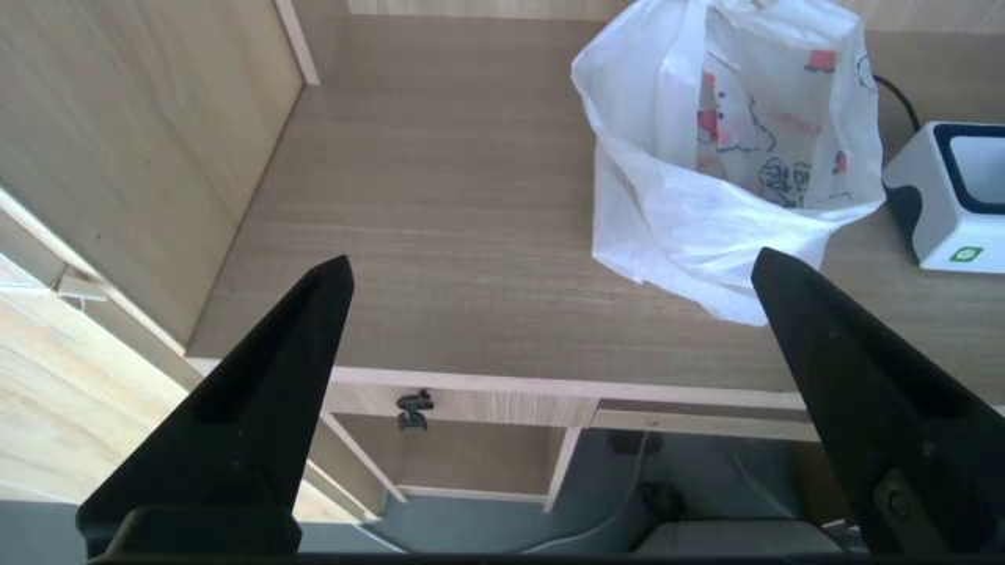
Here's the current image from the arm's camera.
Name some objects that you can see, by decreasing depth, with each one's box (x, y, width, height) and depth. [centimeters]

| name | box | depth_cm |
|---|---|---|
| white plastic bag | [572, 0, 312, 325] | 48.9 |
| small black clip | [396, 389, 39, 43] | 42.8 |
| white electronic device | [883, 122, 122, 151] | 38.5 |

